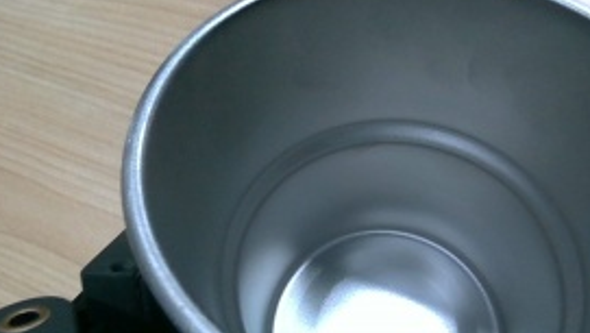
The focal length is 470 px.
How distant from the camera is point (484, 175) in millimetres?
91

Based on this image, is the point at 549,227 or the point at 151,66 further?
the point at 151,66

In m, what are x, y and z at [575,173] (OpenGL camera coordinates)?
(0.049, -0.001, -0.076)

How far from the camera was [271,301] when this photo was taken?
10.4 centimetres

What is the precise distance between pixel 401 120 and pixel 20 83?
0.645ft

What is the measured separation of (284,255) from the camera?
10.4cm

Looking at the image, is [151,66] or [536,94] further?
[151,66]

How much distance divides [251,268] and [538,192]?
5.8cm

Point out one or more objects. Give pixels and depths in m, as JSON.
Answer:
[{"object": "cup", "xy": [434, 220], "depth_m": 0.103}]

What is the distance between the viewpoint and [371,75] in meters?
0.088

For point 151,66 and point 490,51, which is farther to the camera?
point 151,66

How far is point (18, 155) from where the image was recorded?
0.200 m

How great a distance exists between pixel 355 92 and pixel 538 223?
0.043 m

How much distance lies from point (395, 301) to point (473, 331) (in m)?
0.018

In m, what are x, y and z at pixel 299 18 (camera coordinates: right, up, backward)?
(0.001, 0.025, -0.080)

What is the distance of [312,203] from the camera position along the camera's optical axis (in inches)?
4.01

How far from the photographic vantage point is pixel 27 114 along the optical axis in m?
0.214

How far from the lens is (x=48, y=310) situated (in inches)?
2.67
